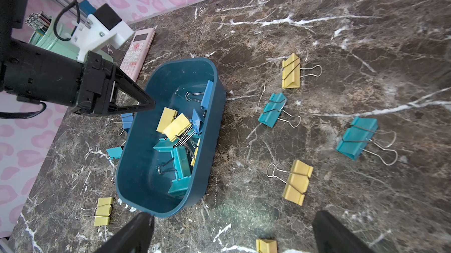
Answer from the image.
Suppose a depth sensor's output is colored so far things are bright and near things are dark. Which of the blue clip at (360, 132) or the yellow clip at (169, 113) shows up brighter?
the yellow clip
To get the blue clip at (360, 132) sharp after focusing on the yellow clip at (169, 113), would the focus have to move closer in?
yes
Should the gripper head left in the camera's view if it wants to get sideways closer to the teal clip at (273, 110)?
no
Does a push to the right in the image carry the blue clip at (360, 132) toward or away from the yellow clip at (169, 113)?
away from
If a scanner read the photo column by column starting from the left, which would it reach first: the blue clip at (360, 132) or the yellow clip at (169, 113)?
the yellow clip
